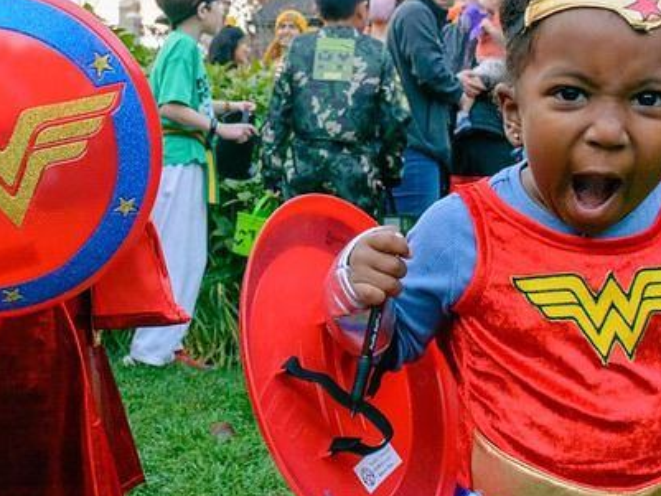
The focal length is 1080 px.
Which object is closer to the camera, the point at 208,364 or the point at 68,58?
the point at 68,58

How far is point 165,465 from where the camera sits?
12.8 ft

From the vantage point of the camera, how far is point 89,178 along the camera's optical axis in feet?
5.54

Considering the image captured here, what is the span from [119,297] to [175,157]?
350 cm

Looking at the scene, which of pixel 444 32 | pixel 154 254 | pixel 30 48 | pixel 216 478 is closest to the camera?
pixel 30 48

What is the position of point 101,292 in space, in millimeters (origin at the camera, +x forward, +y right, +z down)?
(1964, -419, 81)

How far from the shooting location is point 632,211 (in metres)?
1.79

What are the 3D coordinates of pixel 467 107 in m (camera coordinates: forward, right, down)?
(5.49, 0.69, -0.71)

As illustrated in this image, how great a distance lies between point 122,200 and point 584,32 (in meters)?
0.78

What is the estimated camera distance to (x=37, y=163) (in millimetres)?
1634

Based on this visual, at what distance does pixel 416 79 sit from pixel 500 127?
47 centimetres

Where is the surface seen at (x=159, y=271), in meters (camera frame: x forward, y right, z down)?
(2.01, -0.32, 0.04)

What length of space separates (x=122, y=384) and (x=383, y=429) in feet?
10.9

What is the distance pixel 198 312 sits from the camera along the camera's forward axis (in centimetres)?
589

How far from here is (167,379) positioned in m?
5.17

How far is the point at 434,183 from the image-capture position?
5.44 metres

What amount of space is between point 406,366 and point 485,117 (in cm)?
364

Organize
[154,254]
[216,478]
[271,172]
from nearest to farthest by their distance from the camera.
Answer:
[154,254] < [216,478] < [271,172]

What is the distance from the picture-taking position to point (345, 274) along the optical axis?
1.74 meters

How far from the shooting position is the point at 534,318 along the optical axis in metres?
1.73

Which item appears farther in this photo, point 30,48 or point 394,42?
point 394,42

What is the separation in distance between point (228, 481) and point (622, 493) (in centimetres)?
227

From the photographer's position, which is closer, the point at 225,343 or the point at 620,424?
the point at 620,424
